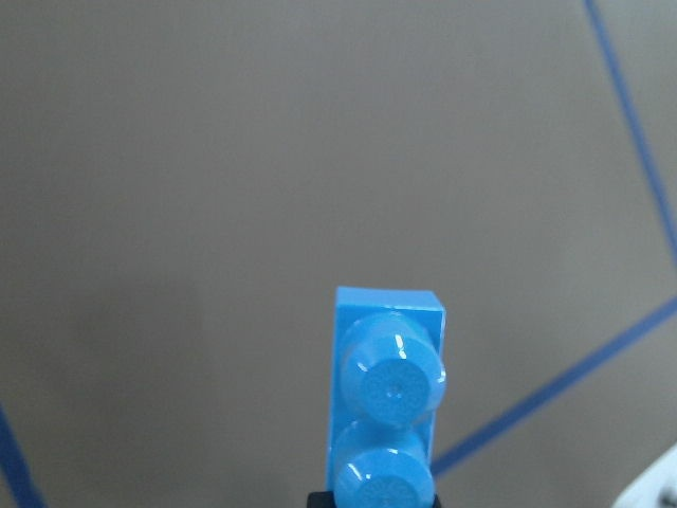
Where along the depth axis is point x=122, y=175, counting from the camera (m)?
0.234 meters
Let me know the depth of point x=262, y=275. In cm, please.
25.1 centimeters
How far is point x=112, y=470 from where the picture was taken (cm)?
22.6 centimeters
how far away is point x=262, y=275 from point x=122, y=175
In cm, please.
8.2 centimeters
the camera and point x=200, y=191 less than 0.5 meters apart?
Yes
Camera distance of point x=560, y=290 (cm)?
31.3 centimeters
